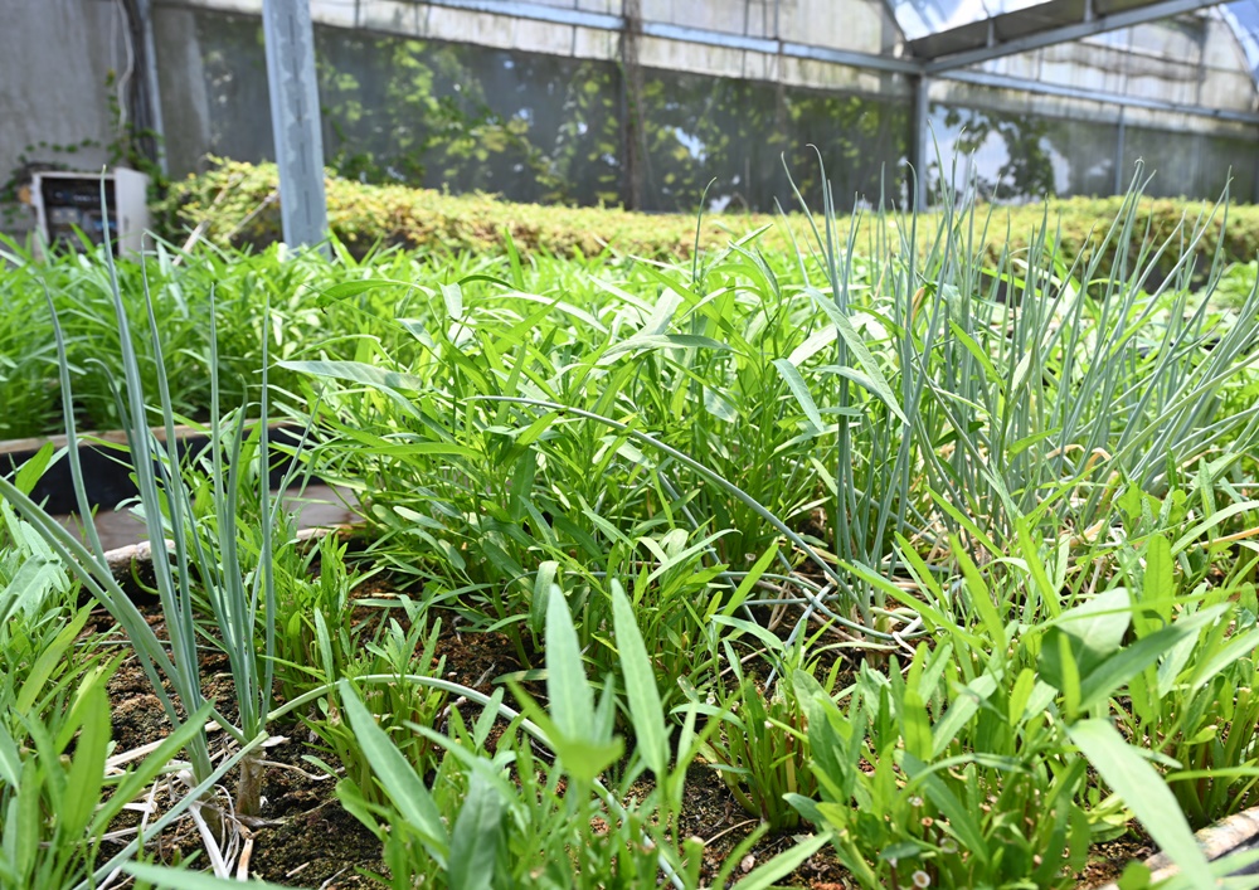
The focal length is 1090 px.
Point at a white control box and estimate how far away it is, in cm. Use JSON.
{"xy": [87, 209], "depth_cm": 459.1}
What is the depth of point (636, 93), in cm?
624.5
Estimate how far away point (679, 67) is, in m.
6.398
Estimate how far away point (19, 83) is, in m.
5.005
